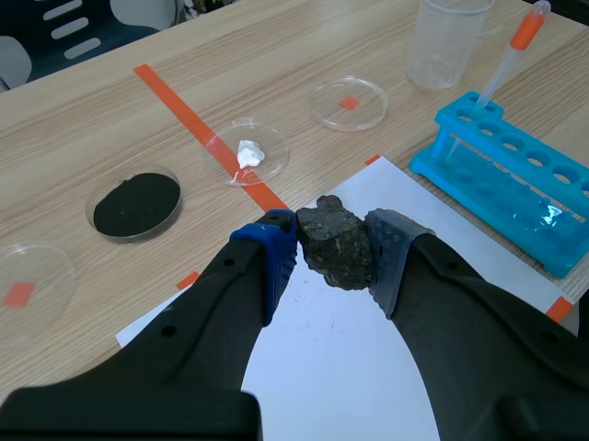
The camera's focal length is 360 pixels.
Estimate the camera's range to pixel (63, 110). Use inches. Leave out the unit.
16.9
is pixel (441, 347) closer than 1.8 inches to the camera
nope
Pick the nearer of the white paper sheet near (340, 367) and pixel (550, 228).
white paper sheet near (340, 367)
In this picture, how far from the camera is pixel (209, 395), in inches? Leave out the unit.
2.1
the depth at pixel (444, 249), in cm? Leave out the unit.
11.1
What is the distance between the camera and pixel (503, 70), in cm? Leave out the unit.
26.6
